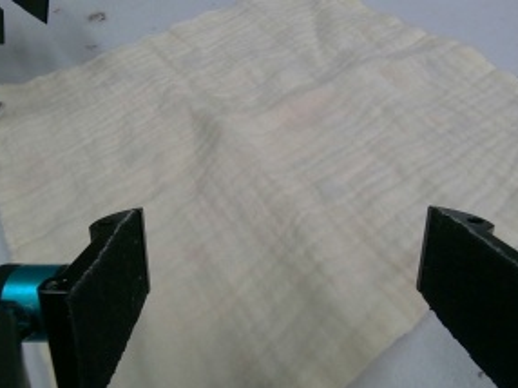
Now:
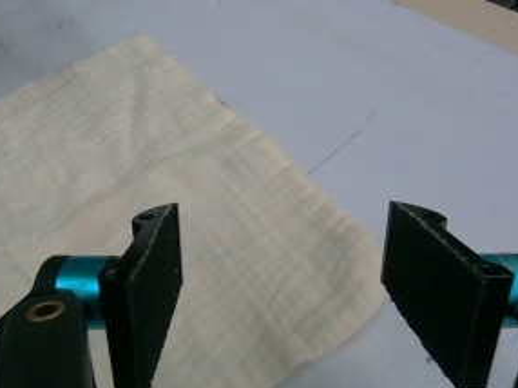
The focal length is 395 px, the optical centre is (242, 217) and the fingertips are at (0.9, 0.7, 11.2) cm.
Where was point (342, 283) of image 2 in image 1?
out of view
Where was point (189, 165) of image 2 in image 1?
[394, 65]
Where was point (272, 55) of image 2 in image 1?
out of view
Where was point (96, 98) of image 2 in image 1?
[278, 22]
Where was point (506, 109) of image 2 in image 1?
out of view
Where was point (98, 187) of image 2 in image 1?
[299, 83]
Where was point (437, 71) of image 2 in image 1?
out of view
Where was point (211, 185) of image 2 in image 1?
[417, 82]
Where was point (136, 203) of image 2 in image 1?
[344, 94]
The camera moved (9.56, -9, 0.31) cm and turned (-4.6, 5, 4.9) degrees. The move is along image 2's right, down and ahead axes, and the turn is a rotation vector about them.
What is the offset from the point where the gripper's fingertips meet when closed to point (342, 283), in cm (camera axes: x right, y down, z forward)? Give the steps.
Match in image 1: out of view, so can't triangulate
Estimated depth ≈ 19.3 cm
Right of the camera = (x - centre x) × depth / focal length = (342 - 242) × 19.3 / 395 = 4.9 cm
Down from the camera = (y - centre y) × depth / focal length = (283 - 217) × 19.3 / 395 = 3.2 cm
From the fingertips = (right, down, depth) - fingertips = (4.9, 3.2, 19.3) - (0.9, 0.7, 11.2) = (4.0, 2.5, 8.1) cm
Between the fingers? no
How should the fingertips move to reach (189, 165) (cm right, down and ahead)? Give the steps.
Match in image 1: (394, 65)
Lens distortion: small
With the camera's turn undone = (394, 65) rotated by (4.6, -5, -4.9) degrees = (345, 21)
Shift in x = 345 - 189 = 156 px
Pixels from centre = 345 - 242 = 103 px
Depth = (focal length × move right - pixels from centre × move ahead) / shift = (395 × 9.56 - 103 × 0.31) / 156 = (3776.2 - 31.93) / 156 = 3744.27 / 156 = 24.0 cm
Right of the camera = (x - centre x) × depth / focal length = (189 - 242) × 24.0 / 395 = -3.2 cm
Down from the camera = (y - centre y) × depth / focal length = (165 - 217) × 24.0 / 395 = -3.2 cm
From the fingertips = (right, down, depth) - fingertips = (-3.2, -3.2, 24.0) - (0.9, 0.7, 11.2) = (-4.1, -3.9, 12.8) cm
Between the fingers? no
